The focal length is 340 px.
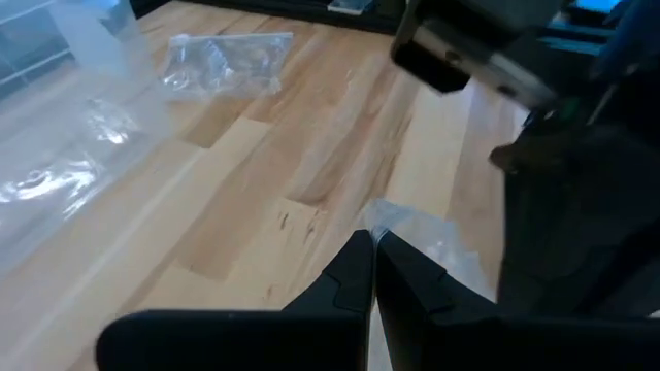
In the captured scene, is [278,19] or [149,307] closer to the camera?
[149,307]

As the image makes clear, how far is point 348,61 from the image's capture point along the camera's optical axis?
40.9 centimetres

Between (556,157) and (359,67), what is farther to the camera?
(359,67)

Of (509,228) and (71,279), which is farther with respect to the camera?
(71,279)

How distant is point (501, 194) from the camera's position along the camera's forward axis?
27.3cm

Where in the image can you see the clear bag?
(390,216)

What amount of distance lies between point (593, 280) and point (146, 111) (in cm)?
38.8

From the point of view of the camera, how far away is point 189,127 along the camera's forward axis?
33.4 cm

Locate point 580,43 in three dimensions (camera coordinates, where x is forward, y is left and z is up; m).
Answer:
(0.394, -0.295, 0.173)

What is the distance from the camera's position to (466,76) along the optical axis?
13.4 centimetres

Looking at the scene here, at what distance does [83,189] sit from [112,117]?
0.097 meters

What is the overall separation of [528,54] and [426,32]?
0.108 ft

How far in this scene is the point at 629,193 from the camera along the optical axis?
3.52 inches

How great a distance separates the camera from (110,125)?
0.338 metres

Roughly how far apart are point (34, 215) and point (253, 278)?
0.637 feet

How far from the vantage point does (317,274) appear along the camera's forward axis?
23.1 centimetres

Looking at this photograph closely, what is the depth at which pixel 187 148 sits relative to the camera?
31.4 cm

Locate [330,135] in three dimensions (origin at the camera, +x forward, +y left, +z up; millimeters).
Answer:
(323, 2, 52)
